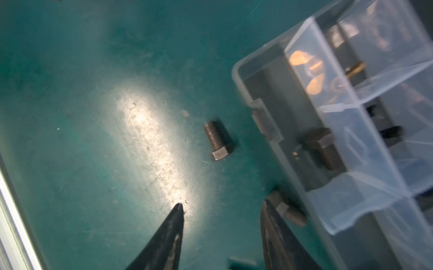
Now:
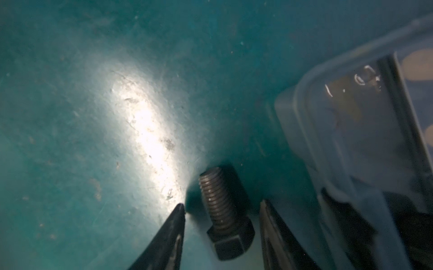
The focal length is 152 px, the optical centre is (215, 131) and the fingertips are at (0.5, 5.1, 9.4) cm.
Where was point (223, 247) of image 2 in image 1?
[217, 153]
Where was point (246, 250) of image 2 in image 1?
[229, 153]
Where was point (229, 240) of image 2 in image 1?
[220, 150]
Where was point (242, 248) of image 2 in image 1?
[227, 152]
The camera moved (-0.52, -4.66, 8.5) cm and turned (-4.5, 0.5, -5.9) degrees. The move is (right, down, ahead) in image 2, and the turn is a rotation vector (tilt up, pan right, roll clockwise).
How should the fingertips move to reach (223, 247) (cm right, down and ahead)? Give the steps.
Same point in image 1: (217, 153)
Lens distortion: small
With the camera's turn undone = (217, 153) rotated by (4.5, -0.5, 5.9) degrees = (214, 141)
Parallax in y = 141 - 247 = -106 px
Pixels from centre = 141 - 131 = 10 px
Depth = (focal length * move down - pixels from centre * move ahead) / parallax = (152 * (-4.66) - 10 * 8.5) / (-106) = (-708.32 - 85) / (-106) = -793.32 / (-106) = 7.5 cm
Right of the camera ≈ 0.4 cm
Down from the camera ≈ 5.4 cm
From the fingertips = (right, down, depth) - fingertips = (0.4, 5.4, 7.5) - (0.5, 5.1, 9.4) = (-0.1, 0.3, -1.9) cm
Is that point where the fingertips would close? yes
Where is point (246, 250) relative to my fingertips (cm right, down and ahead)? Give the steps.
Same point in image 1: (229, 153)
Lens distortion: small
With the camera's turn undone = (229, 153) rotated by (4.5, -0.5, 5.9) degrees = (226, 142)
Parallax in y = 142 - 250 = -108 px
Pixels from centre = 142 - 131 = 11 px
Depth = (focal length * move down - pixels from centre * move ahead) / parallax = (152 * (-4.66) - 11 * 8.5) / (-108) = (-708.32 - 93.5) / (-108) = -801.82 / (-108) = 7.4 cm
Right of the camera ≈ 1.5 cm
Down from the camera ≈ 5.5 cm
From the fingertips = (right, down, depth) - fingertips = (1.5, 5.5, 7.4) - (0.5, 5.1, 9.4) = (1.0, 0.4, -2.0) cm
Is that point where the fingertips would close? yes
